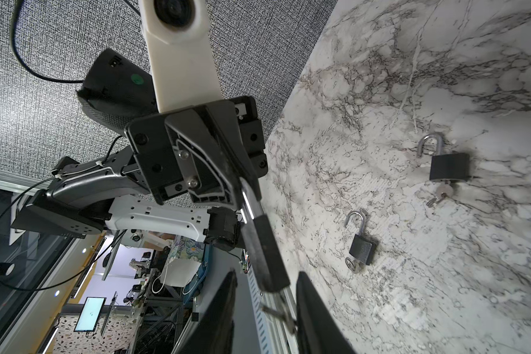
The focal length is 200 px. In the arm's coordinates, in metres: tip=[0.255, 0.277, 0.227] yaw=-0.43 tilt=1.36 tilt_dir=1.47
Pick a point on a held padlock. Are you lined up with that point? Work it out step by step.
Held padlock: at (265, 251)
Spot straight below the gripper: (457, 315)
Error right in the image ≈ 0.018 m (measured in the arm's xy plane; from this camera angle, the point appears left of the landing spot)
Error up in the image ≈ 0.006 m
Image right, in the arm's axes = (cos(yaw), sin(yaw)) = (cos(-0.43), sin(-0.43)) = (0.909, -0.417)
Image up, in the arm's axes = (-sin(yaw), cos(yaw)) = (0.417, 0.909)
Move = error right · image right + error up · image up = 0.018 · (0.909, -0.417) + 0.006 · (0.417, 0.909) = (0.019, -0.002) m
New position = tip + move = (0.255, 0.277) + (0.019, -0.002) = (0.274, 0.275) m
Length of the move = √(0.019² + (-0.002)²) = 0.019 m
Lined up (within 0.02 m)? 0.019 < 0.02, so yes
